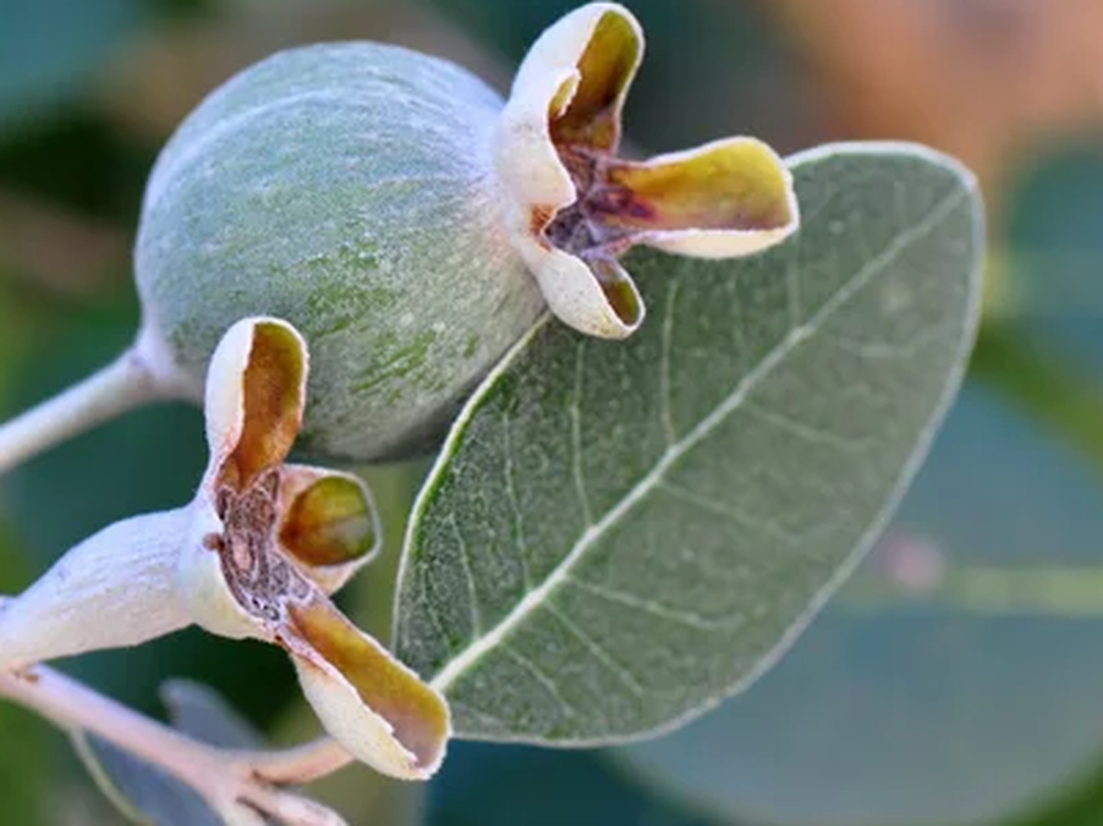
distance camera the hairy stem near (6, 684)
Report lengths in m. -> 0.159
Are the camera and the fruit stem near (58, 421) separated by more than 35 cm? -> nope
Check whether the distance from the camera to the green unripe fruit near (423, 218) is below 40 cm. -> yep
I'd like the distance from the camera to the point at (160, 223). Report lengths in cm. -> 15.4
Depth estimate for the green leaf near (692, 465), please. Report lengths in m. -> 0.165
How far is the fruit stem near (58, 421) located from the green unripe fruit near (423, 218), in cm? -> 2.6
